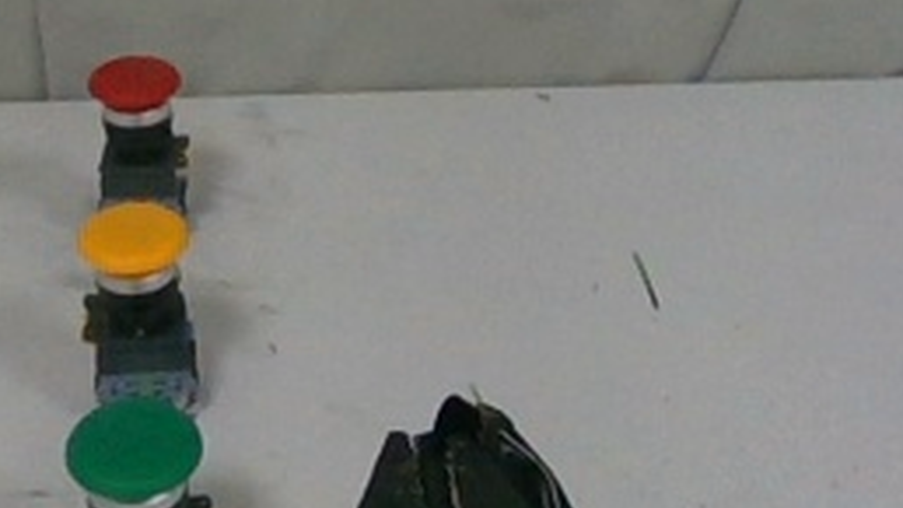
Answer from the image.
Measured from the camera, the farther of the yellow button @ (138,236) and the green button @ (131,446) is the yellow button.
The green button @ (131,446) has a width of 36 mm.
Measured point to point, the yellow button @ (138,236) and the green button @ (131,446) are 103 mm apart.
